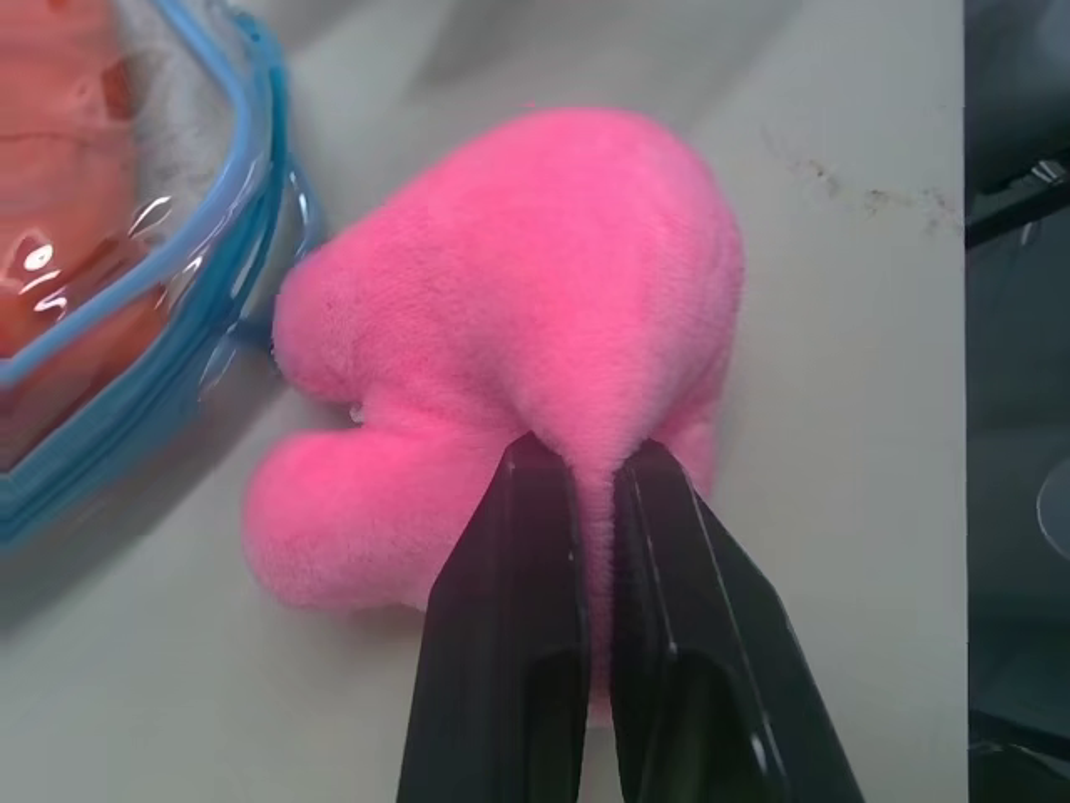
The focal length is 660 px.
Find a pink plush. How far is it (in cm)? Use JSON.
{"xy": [544, 288], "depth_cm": 8.9}
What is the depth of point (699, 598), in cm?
6.2
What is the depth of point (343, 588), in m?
0.11
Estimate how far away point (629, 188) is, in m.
0.09
